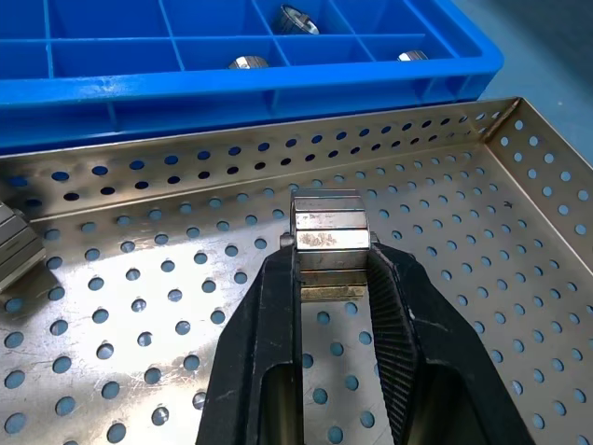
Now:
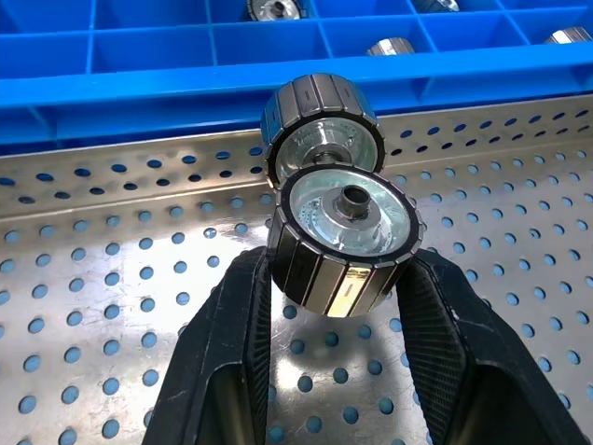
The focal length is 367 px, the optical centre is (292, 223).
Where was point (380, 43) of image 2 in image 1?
[237, 60]
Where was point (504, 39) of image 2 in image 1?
[358, 60]
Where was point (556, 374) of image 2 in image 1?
hidden
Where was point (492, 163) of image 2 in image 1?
[357, 173]
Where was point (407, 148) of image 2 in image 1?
[270, 161]
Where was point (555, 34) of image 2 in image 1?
[400, 56]
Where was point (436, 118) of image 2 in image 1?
[290, 129]
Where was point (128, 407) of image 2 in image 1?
out of view
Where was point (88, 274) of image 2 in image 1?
out of view
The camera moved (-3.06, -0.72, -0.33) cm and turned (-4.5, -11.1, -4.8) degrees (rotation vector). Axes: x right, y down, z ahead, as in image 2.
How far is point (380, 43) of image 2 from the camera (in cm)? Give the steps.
In image 1: (237, 60)
Lens distortion: small
Corrected for the turn = (237, 60) rotated by (4.5, 11.1, 4.8) degrees = (323, 24)
Parallax in x = 323 - 380 = -57 px
Pixels from centre = 323 - 292 = 31 px
Depth = (focal length · move right - pixels from centre · move ahead) / parallax = (367 · (-3.06) - 31 · (-0.33)) / (-57) = (-1123.02 - (-10.23)) / (-57) = -1112.79 / (-57) = 19.5 cm
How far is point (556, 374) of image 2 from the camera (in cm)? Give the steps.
In image 1: hidden, so can't triangulate
Estimated depth ≈ 15.4 cm
